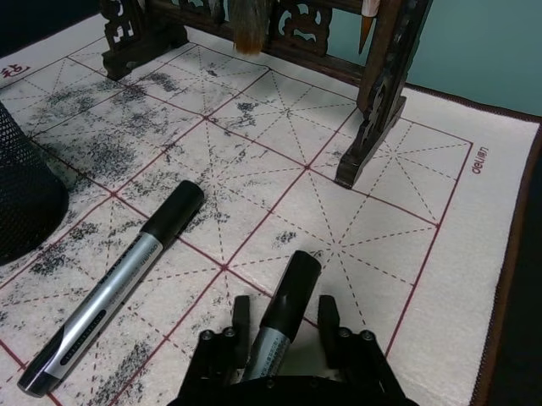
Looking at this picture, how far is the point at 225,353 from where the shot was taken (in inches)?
5.04

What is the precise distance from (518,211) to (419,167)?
2.77 inches

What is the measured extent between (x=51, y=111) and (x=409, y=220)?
0.31 metres

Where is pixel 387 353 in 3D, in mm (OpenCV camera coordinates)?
(61, 78, 171)

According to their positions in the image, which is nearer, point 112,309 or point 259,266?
point 112,309

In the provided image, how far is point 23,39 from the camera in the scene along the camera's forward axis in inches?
14.95

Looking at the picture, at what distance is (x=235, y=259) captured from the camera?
0.20 metres

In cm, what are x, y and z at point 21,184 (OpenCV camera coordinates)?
(-14.3, -1.1, 19.1)

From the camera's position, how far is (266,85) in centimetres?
32.3

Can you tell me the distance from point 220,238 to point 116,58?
22.6 cm

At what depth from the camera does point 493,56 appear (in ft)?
0.93

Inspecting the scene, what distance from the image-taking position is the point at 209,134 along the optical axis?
276 millimetres

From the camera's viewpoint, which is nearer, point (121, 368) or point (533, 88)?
point (121, 368)

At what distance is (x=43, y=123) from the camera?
0.28 meters

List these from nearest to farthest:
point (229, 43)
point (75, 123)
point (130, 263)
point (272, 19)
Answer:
point (130, 263) < point (272, 19) < point (75, 123) < point (229, 43)

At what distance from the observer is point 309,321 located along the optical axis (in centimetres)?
18.2

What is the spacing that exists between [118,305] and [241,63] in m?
0.27
